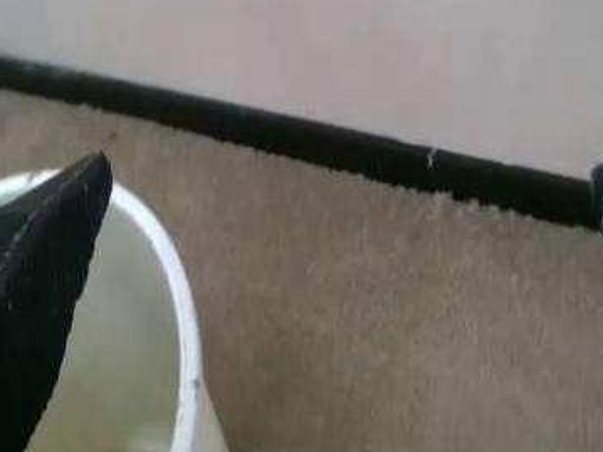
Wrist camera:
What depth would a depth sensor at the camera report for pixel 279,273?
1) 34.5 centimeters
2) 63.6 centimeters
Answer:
2
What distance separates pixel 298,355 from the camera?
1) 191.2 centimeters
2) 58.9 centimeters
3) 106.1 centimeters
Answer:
2
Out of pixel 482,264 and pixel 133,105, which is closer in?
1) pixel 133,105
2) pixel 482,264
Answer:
2
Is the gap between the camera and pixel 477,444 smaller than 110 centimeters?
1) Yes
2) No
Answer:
1
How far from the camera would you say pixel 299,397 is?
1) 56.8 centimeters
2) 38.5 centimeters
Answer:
1
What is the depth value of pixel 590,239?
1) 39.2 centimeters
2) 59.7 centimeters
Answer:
2
